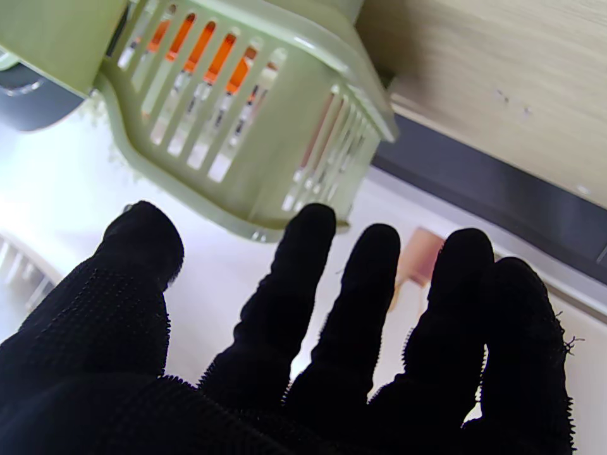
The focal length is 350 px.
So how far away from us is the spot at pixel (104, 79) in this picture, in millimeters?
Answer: approx. 266 mm
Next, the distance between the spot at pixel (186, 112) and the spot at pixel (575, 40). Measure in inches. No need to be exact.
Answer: approx. 10 in
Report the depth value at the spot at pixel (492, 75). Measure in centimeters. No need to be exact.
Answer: approx. 28 cm
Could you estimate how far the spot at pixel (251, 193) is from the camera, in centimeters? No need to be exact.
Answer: approx. 24 cm
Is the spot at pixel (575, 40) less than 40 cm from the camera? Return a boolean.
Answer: true
